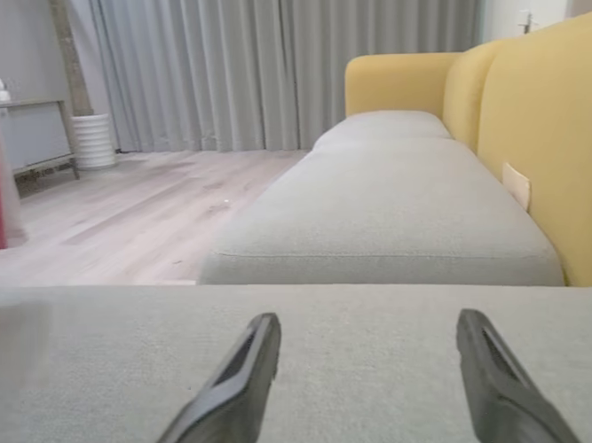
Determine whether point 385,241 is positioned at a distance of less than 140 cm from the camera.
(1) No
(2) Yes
(2)

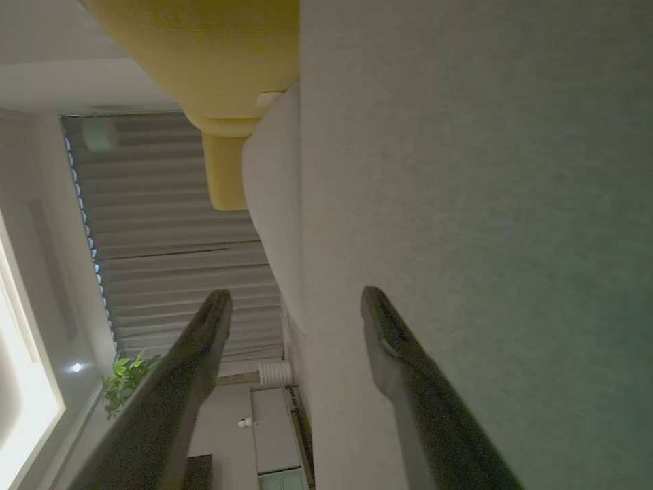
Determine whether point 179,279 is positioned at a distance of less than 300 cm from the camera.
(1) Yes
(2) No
(2)

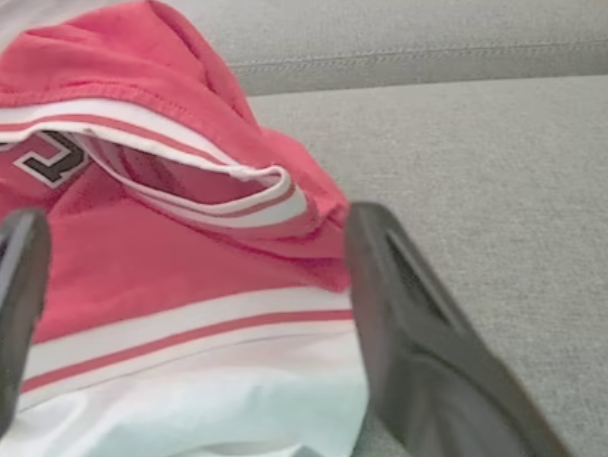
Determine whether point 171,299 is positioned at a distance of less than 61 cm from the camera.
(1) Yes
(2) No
(1)

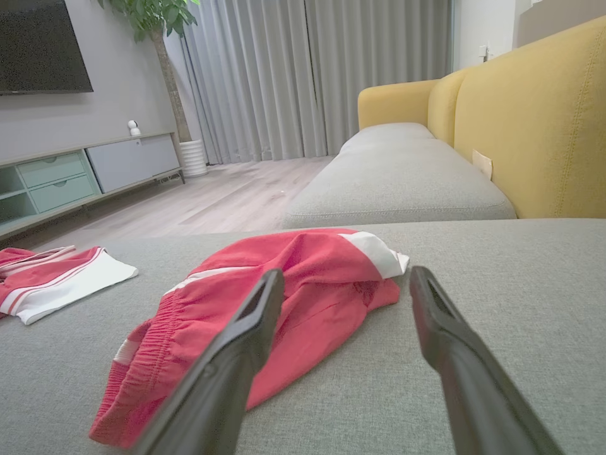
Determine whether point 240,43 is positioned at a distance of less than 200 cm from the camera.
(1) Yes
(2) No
(2)

